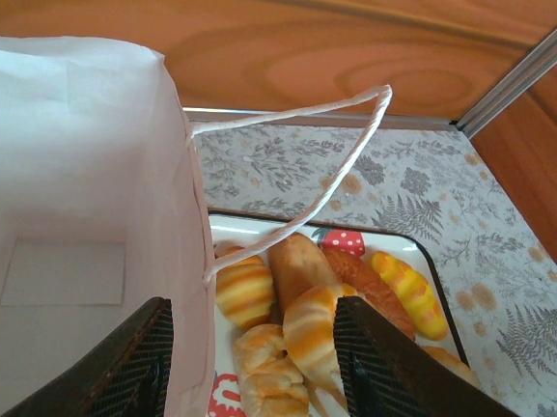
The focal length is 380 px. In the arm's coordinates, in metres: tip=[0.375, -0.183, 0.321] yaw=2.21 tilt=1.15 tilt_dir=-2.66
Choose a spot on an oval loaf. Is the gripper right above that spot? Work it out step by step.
Oval loaf: pixel (301, 263)
Spot straight below the gripper: (196, 373)
Offset right in the image ≈ 0.145 m
Offset up in the image ≈ 0.160 m
Image right, in the arm's axes = (cos(yaw), sin(yaw)) = (cos(2.21), sin(2.21)) = (-0.597, 0.803)
Image up, in the arm's axes = (-sin(yaw), cos(yaw)) = (-0.803, -0.597)
Move = offset right × image right + offset up × image up = 0.145 × (-0.597, 0.803) + 0.160 × (-0.803, -0.597) = (-0.215, 0.021) m
Goal = tip + move = (0.375, -0.183) + (-0.215, 0.021) = (0.160, -0.162) m
Length of the move = √((-0.215)² + 0.021²) = 0.216 m
Lined up (within 0.02 m)? 0.216 ≥ 0.02, so no
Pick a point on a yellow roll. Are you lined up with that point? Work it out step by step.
Yellow roll: pixel (412, 291)
Spot straight below the gripper: (196, 373)
Offset right in the image ≈ 0.297 m
Offset up in the image ≈ 0.149 m
Image right, in the arm's axes = (cos(yaw), sin(yaw)) = (cos(2.21), sin(2.21)) = (-0.597, 0.803)
Image up, in the arm's axes = (-sin(yaw), cos(yaw)) = (-0.803, -0.597)
Move = offset right × image right + offset up × image up = 0.297 × (-0.597, 0.803) + 0.149 × (-0.803, -0.597) = (-0.297, 0.150) m
Goal = tip + move = (0.375, -0.183) + (-0.297, 0.150) = (0.078, -0.033) m
Length of the move = √((-0.297)² + 0.150²) = 0.333 m
Lined up (within 0.02 m)? 0.333 ≥ 0.02, so no
